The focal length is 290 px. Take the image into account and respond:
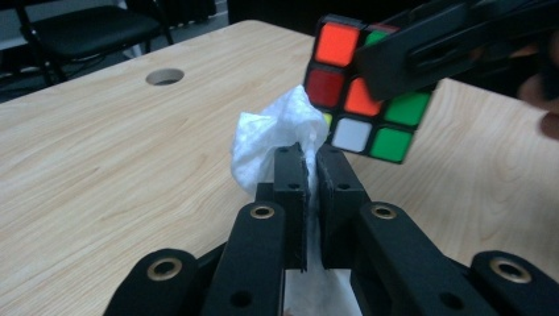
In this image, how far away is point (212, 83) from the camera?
366 mm

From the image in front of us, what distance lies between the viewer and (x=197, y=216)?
8.54 inches

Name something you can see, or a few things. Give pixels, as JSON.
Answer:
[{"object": "cube", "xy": [359, 98]}, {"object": "crumpled white wipe", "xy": [273, 141]}]

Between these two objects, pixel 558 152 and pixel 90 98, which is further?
pixel 90 98

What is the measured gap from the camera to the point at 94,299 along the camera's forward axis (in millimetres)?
172

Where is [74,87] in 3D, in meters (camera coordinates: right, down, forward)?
(-0.257, -0.089, 0.357)

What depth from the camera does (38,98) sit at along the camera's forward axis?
33.8 centimetres

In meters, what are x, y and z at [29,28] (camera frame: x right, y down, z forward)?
(-0.801, -0.418, 0.915)

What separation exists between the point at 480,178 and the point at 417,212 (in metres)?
0.079

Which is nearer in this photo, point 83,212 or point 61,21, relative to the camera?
point 83,212

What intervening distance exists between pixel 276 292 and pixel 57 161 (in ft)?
0.962

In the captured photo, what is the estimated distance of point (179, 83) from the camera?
1.196ft

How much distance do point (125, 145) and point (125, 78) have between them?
0.479 ft

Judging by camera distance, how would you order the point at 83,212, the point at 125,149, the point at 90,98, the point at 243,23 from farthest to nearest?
the point at 243,23 > the point at 90,98 > the point at 125,149 > the point at 83,212

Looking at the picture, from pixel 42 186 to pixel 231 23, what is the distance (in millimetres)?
1252

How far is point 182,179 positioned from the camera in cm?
24.5

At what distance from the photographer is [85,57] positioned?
2.976 ft

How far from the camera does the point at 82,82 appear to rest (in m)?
0.367
